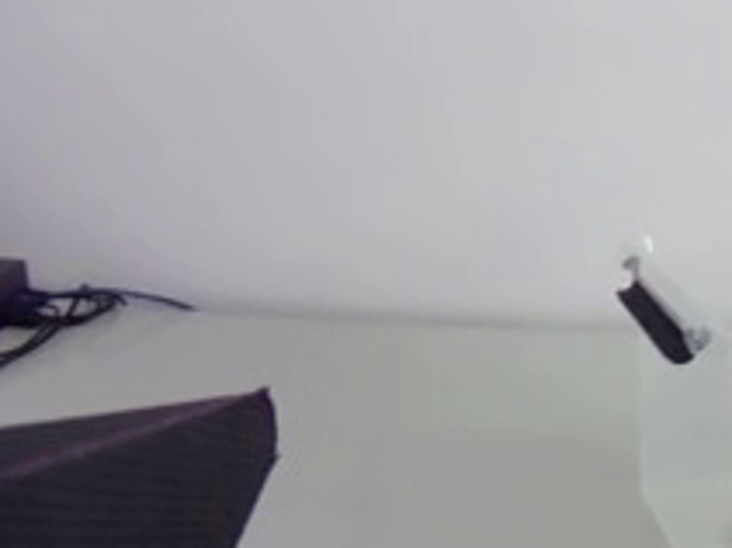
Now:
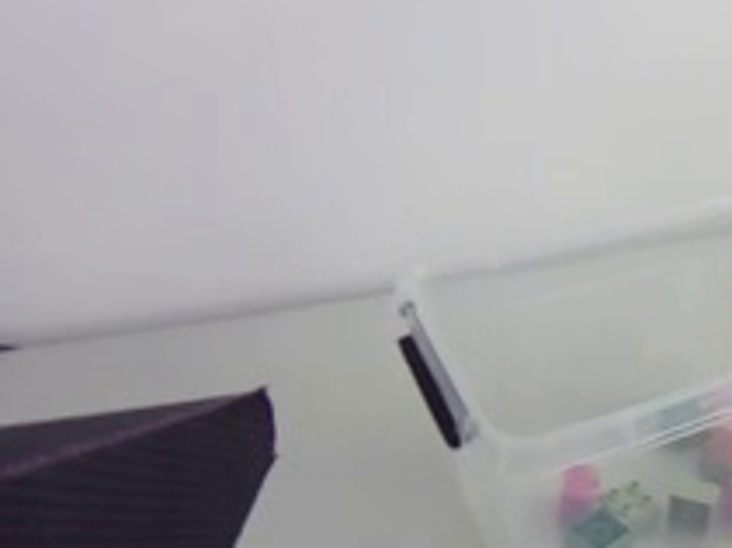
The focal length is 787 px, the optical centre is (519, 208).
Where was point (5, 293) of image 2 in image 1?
[200, 251]
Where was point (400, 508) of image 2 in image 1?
[567, 491]
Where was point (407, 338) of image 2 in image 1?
[632, 286]
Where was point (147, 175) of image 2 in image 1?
[371, 163]
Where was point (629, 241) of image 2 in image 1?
out of view
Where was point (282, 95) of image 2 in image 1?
[516, 111]
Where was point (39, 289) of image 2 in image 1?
[236, 255]
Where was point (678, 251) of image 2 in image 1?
out of view
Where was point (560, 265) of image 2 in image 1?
out of view
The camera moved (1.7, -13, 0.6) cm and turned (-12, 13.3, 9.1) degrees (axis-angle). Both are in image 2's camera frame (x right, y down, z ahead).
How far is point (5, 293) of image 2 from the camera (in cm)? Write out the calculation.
In image 1: (200, 251)
Lens distortion: too large to triangulate
Estimated depth ≈ 68.9 cm
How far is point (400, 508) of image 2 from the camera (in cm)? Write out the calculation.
In image 1: (567, 491)
Lens distortion: too large to triangulate
Estimated depth ≈ 53.4 cm
